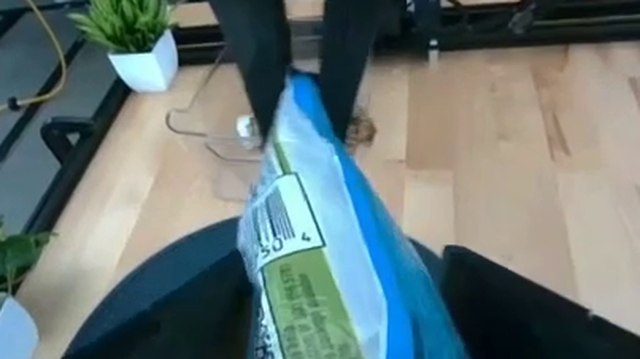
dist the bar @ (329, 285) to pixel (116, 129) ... 649 mm.
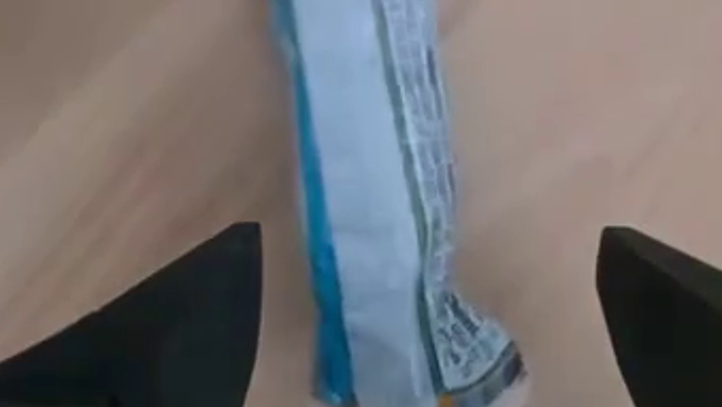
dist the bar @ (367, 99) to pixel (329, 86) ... 7 mm.
